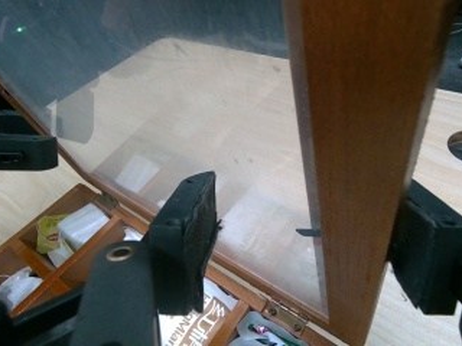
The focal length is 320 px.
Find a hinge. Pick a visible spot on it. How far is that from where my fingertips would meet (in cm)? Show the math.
Where the fingertips would meet: pixel (291, 191), depth ≈ 11.2 cm
Hinge: pixel (293, 320), depth ≈ 17.3 cm
Forward = object depth − fingertip depth = 17.3 − 11.2 = 6.1 cm
Right of the fingertips ≈ 0.6 cm
Down from the fingertips ≈ 7.6 cm
Distance = √(forward² + right² + down²) = √(6.1² + 0.6² + 7.6²) = 9.8 cm
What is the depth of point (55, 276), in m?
0.214
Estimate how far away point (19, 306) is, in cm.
20.5
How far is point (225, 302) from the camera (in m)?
0.195
